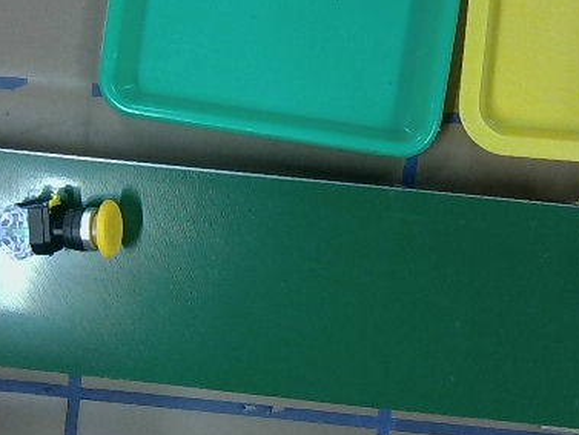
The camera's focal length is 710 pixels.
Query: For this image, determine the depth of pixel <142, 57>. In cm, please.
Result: roughly 54.3 cm
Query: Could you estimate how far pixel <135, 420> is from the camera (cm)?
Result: roughly 56.4 cm
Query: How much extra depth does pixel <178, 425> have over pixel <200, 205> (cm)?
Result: roughly 8.1 cm
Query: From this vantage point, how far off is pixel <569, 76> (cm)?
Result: roughly 53.5 cm
